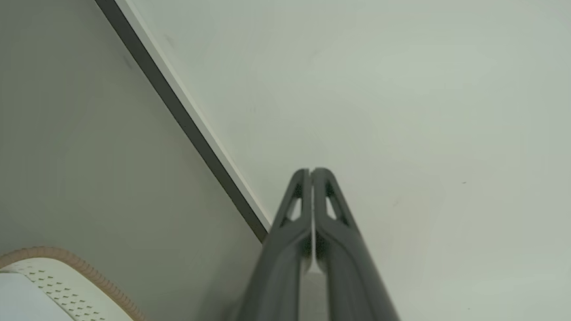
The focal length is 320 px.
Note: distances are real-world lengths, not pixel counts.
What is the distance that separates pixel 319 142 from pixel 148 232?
0.400 m

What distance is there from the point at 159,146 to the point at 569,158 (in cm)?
88.6

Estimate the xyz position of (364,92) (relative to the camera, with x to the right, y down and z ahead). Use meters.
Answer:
(0.162, -0.139, 0.641)

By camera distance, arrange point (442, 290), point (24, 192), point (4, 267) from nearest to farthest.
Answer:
point (4, 267) < point (24, 192) < point (442, 290)

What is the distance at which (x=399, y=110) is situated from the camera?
648 mm

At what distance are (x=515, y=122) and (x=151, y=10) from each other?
2.503 feet

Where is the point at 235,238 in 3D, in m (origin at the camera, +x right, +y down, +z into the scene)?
(-0.134, 0.214, 0.887)

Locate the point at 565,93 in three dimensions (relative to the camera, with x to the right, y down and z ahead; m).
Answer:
(0.533, -0.128, 0.560)

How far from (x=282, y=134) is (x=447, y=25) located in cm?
39.8

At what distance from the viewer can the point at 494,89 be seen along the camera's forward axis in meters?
0.585

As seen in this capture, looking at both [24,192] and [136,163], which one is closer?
[24,192]

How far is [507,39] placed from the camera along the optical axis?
0.530 m

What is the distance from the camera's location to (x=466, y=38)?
21.42 inches

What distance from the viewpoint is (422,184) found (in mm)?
745

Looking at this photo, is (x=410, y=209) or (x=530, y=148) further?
(x=410, y=209)

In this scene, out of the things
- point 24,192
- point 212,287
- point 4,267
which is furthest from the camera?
point 212,287

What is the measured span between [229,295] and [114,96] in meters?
0.528

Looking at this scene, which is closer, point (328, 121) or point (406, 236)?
point (328, 121)

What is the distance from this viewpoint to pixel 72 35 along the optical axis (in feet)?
1.892

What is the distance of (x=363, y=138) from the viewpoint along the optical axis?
2.311ft

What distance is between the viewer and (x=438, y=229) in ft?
2.675

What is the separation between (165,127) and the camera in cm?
74.1

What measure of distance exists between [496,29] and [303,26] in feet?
1.124
